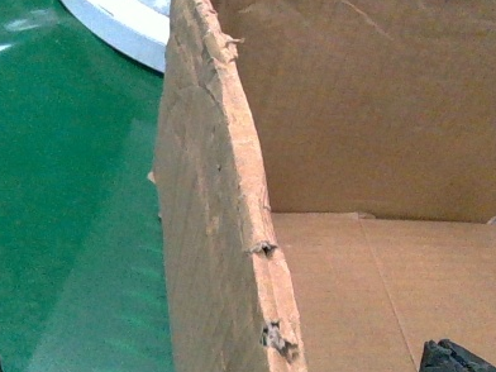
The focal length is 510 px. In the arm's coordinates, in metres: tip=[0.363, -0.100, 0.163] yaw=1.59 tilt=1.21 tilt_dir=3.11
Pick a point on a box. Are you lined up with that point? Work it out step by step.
Box: at (362, 141)
Where the gripper would land, going straight down: below the picture
Offset right in the picture: about 0.133 m
Offset up in the picture: about 0.221 m
Picture right, in the arm's axes = (cos(yaw), sin(yaw)) = (cos(1.59), sin(1.59)) = (-0.019, 1.000)
Picture up, in the arm's axes = (-sin(yaw), cos(yaw)) = (-1.000, -0.019)
Move = offset right * picture right + offset up * picture up = 0.133 * (-0.019, 1.000) + 0.221 * (-1.000, -0.019) = (-0.224, 0.129) m
Target = tip + move = (0.363, -0.100) + (-0.224, 0.129) = (0.139, 0.029) m
Distance to move = sqrt((-0.224)^2 + 0.129^2) = 0.258 m
Lined up (within 0.02 m)? 0.258 >= 0.02, so no
